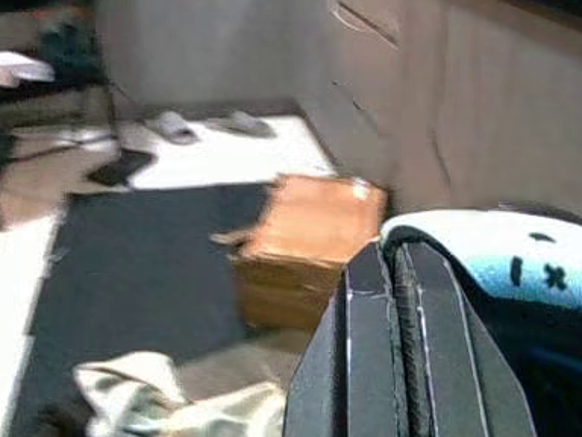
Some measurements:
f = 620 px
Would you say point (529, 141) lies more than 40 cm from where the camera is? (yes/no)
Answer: Yes
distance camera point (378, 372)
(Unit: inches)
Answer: 2.7 in
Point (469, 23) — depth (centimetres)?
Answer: 107.8 cm
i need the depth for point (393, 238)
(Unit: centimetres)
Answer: 9.3 cm
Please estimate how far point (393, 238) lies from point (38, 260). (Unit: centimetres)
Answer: 149.5 cm
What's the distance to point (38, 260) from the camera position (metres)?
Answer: 1.459 m
